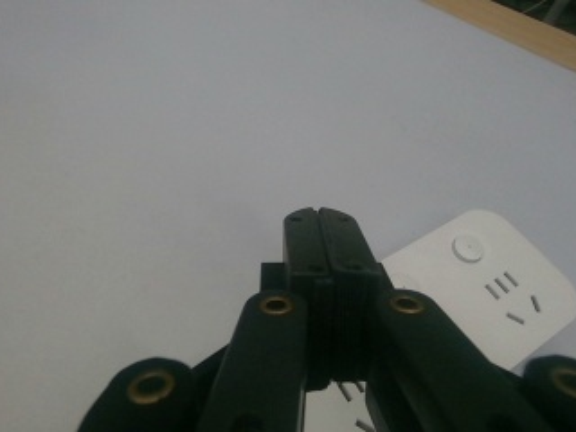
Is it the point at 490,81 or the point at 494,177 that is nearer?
the point at 494,177

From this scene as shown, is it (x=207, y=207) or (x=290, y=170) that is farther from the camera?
(x=290, y=170)

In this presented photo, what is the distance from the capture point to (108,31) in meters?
0.328

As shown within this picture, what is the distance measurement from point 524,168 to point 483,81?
93 millimetres

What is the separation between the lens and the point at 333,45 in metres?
0.337

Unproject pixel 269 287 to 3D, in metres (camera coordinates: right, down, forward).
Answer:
(-0.004, 0.015, 0.085)

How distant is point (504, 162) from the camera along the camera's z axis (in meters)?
0.274

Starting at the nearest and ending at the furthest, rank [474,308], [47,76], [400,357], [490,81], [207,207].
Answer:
[400,357]
[474,308]
[207,207]
[47,76]
[490,81]

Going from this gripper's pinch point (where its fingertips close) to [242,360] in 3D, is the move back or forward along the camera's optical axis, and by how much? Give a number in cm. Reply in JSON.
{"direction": "back", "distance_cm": 5.5}

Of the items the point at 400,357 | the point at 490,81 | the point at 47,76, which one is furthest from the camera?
the point at 490,81

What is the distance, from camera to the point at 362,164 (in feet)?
0.865

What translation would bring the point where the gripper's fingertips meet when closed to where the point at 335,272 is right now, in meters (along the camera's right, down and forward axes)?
(0.005, 0.004, -0.038)

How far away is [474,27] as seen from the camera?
0.369 meters

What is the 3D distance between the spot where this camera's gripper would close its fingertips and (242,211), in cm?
12.7

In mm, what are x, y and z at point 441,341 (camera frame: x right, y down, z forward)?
(24, 19, 62)

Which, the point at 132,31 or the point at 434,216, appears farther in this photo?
the point at 132,31

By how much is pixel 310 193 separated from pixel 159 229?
0.094 meters

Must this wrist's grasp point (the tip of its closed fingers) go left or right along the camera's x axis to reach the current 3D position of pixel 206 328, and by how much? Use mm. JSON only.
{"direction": "left", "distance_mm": 46}

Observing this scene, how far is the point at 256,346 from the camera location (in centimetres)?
6.0

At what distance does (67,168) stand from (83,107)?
58mm

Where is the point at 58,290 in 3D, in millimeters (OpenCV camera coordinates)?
(-120, 39, 199)

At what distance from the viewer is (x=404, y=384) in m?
0.059

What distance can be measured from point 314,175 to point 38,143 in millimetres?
185

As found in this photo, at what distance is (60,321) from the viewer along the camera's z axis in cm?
19.1

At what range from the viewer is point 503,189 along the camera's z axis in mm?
260

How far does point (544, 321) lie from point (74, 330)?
0.220m
